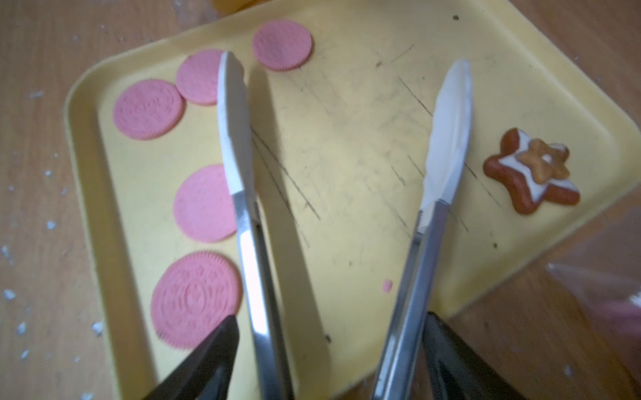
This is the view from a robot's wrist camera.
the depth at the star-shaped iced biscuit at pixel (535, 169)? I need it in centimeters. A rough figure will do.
Roughly 13 centimeters.
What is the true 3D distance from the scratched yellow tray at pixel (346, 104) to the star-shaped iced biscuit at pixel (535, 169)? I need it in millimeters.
Roughly 116 millimeters.
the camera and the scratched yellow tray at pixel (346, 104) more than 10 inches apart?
No.
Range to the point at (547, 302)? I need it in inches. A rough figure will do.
Roughly 5 inches.
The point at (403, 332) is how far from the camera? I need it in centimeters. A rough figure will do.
Roughly 8 centimeters.
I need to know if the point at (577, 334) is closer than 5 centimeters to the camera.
No.
